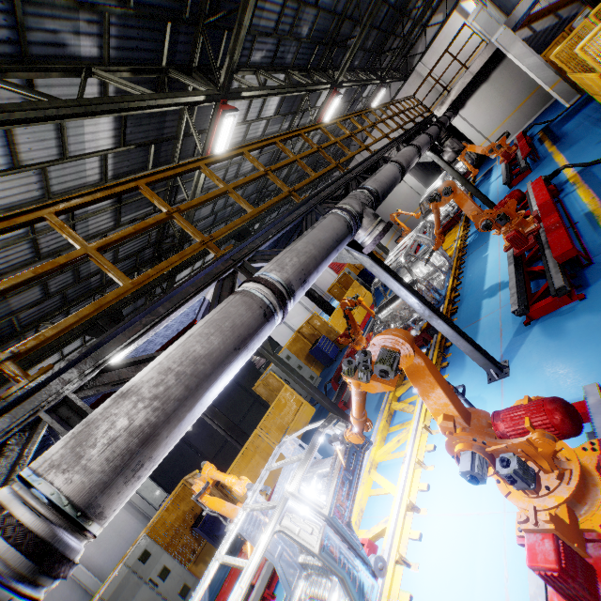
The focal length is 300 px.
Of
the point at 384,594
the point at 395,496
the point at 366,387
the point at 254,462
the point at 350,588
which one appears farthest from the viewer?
the point at 254,462

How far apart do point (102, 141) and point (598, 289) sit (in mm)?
10110

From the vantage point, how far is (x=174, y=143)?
9.12m

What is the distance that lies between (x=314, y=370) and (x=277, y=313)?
12.6 metres

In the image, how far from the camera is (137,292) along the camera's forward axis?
11742mm

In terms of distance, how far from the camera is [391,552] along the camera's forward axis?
3.85 meters

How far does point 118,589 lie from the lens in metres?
7.54

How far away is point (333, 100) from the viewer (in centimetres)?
1309

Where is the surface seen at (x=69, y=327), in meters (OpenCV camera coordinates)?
(-1.77, 0.20, 2.30)

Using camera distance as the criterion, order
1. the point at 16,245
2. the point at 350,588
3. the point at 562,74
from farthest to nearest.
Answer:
the point at 562,74 → the point at 16,245 → the point at 350,588

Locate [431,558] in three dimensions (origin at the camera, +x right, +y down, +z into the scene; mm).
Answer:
(1571, 3091, 3604)

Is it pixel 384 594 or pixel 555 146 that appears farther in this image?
pixel 555 146

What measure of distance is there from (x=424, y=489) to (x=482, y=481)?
2.17 meters

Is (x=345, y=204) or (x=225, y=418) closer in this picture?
(x=345, y=204)

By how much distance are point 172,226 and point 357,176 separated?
7880mm

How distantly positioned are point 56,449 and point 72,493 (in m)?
0.25

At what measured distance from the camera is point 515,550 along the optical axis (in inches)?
117

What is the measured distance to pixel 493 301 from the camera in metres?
6.50

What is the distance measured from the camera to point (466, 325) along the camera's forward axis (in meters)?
6.74

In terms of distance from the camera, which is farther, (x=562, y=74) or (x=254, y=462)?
(x=562, y=74)

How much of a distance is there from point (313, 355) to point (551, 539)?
12.4 metres

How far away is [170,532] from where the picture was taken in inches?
359

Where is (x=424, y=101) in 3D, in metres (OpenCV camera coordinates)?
(9.96, -15.90, 24.06)
